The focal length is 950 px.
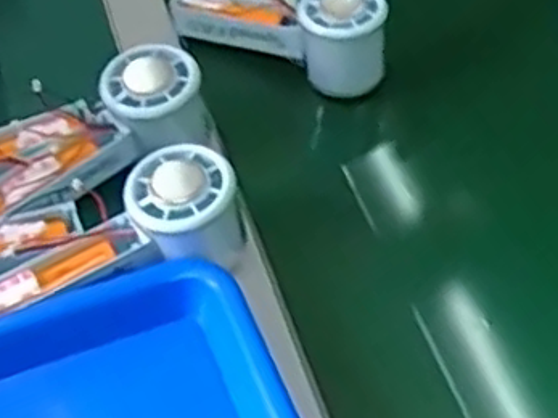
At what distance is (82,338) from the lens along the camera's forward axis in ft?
1.625

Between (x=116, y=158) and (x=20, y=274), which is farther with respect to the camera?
(x=116, y=158)

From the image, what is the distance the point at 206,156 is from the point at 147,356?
110 mm

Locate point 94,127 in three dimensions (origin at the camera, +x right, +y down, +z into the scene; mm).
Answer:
(-108, -48, 559)

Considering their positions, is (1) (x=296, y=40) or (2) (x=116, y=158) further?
(1) (x=296, y=40)

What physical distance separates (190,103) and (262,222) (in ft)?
1.080

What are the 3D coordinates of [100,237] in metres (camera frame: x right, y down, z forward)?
(-0.094, 0.014, 0.509)

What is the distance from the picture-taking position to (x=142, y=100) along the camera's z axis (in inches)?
21.58

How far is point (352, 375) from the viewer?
103.7 cm

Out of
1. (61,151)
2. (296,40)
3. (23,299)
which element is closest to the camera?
(23,299)

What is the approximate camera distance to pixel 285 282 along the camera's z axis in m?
0.949

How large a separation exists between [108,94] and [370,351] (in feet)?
1.834

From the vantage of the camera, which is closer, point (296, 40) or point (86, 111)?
point (86, 111)

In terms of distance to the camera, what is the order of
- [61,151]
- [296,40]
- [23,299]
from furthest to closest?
[296,40] > [61,151] > [23,299]

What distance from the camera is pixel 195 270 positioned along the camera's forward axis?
50.0 centimetres

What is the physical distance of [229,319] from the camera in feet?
1.688

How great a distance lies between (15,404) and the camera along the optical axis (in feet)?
1.633

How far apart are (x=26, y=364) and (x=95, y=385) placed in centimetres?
3.9

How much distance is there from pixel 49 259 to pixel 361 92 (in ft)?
0.807

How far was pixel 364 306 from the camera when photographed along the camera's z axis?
99.8 cm

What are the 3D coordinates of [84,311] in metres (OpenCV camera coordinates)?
(-0.098, 0.051, 0.491)

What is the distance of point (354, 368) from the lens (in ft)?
3.401
